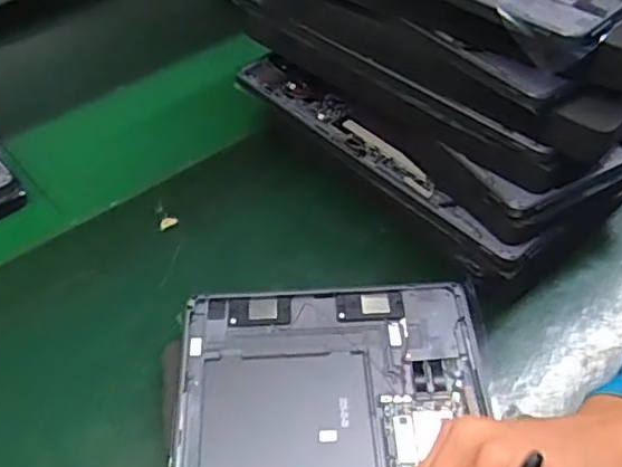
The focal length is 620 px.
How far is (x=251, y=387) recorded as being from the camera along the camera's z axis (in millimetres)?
352

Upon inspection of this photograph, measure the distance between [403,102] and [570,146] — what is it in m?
0.11

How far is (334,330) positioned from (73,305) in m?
0.18

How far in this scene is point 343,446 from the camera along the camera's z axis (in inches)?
12.92

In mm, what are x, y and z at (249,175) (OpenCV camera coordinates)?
(-50, -46, 514)

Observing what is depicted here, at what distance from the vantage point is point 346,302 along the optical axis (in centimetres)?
38.6

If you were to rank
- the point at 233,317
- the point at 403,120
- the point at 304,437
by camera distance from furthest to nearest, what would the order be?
the point at 403,120, the point at 233,317, the point at 304,437

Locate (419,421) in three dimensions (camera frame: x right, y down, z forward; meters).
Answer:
(0.059, 0.103, 0.333)

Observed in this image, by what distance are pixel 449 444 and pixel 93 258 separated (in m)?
0.29

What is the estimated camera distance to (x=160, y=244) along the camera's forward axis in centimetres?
45.7

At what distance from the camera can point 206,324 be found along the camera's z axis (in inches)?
14.81

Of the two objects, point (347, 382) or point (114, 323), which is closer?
point (347, 382)

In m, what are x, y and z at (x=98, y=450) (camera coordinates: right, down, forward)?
(-0.121, 0.125, 0.351)

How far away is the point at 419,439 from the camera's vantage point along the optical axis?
325 millimetres

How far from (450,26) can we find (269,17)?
143 mm

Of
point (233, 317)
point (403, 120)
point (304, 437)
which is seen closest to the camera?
point (304, 437)

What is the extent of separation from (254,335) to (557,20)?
0.24 metres

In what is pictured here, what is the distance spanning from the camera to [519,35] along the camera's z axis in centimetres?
32.6

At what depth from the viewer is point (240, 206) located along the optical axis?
1.621 feet

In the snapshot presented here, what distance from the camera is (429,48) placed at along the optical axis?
14.89 inches

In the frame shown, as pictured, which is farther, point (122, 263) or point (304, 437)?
point (122, 263)

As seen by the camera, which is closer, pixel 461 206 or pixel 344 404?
pixel 344 404

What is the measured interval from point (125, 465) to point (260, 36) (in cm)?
31.1
